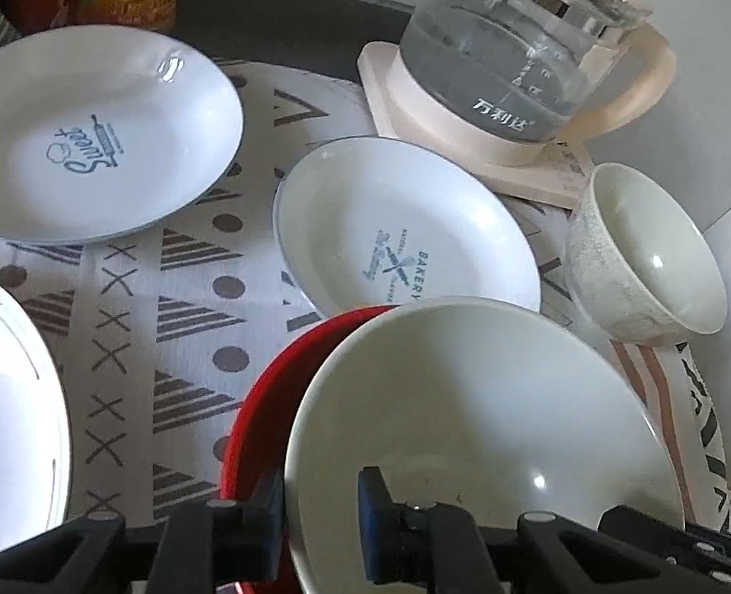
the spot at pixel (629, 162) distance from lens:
746 mm
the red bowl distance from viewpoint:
186 mm
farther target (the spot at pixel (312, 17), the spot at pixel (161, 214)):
the spot at pixel (312, 17)
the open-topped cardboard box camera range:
can't see any open-topped cardboard box
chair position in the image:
no chair in view
